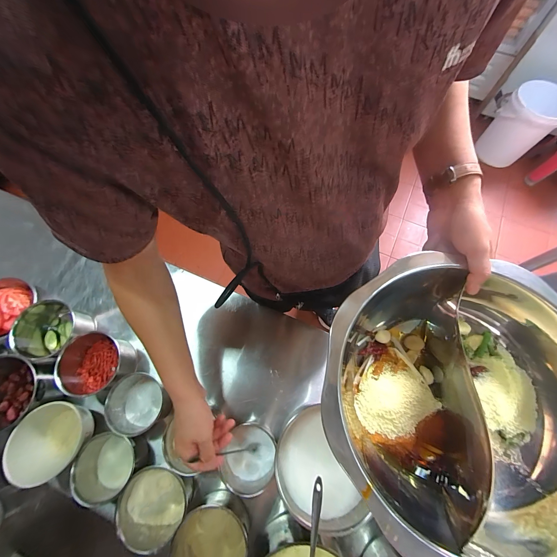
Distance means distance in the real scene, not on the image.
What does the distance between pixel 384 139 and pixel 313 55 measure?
12.0 cm

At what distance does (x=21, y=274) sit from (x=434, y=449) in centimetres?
104.6

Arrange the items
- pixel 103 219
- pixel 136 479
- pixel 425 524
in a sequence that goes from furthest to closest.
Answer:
pixel 136 479
pixel 425 524
pixel 103 219

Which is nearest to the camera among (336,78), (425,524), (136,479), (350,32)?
(350,32)

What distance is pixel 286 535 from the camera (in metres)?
0.511

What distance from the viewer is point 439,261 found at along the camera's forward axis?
1.242ft

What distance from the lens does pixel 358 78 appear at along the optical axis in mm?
211

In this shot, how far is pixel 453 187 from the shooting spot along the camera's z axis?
361mm

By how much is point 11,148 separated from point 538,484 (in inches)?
24.62

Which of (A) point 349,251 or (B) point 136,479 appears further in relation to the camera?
(B) point 136,479

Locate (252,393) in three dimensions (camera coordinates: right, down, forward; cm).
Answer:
(-6.4, 28.6, 65.0)

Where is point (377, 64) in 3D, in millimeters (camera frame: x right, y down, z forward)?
(76, -165, 201)

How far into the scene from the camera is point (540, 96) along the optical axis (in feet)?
5.129

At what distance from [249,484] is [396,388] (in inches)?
14.97

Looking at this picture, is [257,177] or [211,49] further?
[257,177]

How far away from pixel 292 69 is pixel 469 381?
15.19 inches

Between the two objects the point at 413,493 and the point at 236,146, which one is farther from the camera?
the point at 413,493

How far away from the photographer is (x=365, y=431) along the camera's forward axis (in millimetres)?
370

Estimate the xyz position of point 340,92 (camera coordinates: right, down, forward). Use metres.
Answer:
(0.051, -0.153, 0.214)

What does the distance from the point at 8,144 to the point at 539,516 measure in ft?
1.961

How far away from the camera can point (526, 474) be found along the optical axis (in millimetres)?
343

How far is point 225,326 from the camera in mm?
693

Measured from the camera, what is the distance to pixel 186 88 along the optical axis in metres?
0.168
